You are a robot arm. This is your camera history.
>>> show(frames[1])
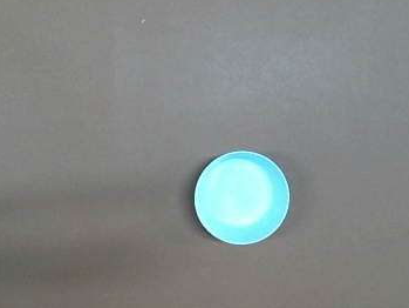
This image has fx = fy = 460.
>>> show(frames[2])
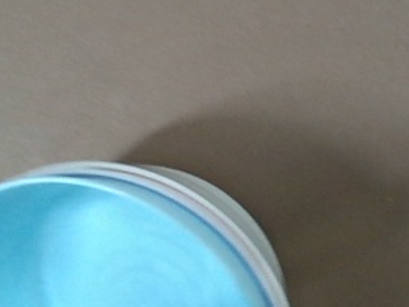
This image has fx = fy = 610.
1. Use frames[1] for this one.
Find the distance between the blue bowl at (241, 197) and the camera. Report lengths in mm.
Looks like 616 mm.
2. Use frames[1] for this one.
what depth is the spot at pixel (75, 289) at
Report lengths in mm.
Looks like 617 mm.
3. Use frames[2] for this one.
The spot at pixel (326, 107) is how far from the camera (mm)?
The spot at pixel (326, 107) sits about 197 mm away.
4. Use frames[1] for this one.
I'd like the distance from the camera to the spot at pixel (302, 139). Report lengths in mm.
It's about 618 mm away.
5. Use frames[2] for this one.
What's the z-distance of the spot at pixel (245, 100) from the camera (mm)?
It's 204 mm away.
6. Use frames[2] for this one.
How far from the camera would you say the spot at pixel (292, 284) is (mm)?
Approximately 208 mm.
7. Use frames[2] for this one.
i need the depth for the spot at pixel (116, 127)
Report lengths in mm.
That's 218 mm.
